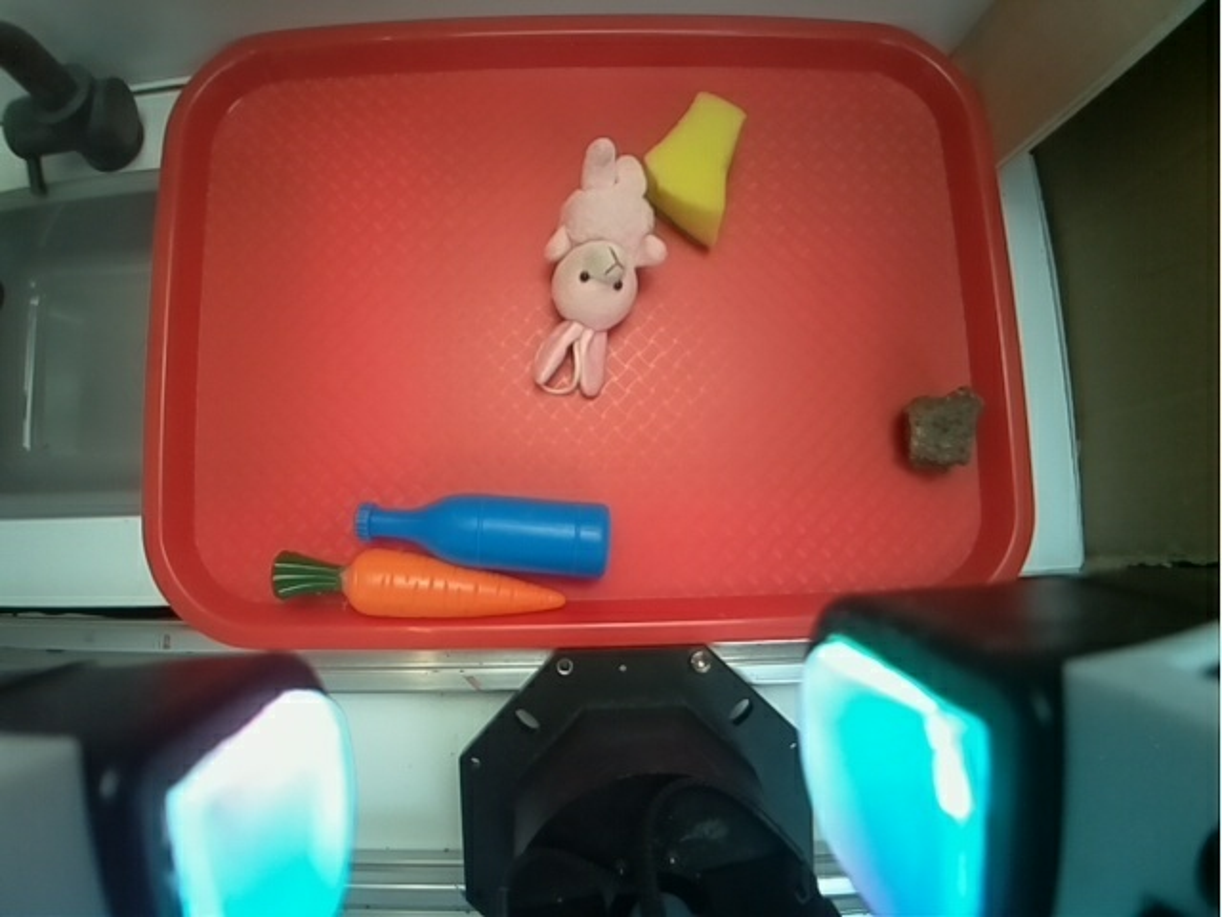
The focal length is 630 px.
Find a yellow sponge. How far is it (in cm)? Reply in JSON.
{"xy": [695, 167], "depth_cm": 28.0}
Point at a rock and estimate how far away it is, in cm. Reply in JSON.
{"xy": [942, 428], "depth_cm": 27.4}
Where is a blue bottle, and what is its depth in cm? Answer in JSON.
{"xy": [487, 537], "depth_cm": 26.8}
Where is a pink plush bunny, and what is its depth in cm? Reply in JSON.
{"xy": [598, 264], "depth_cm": 27.4}
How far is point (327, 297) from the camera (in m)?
0.299
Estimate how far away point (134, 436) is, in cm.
29.4
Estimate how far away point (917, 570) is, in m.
0.294
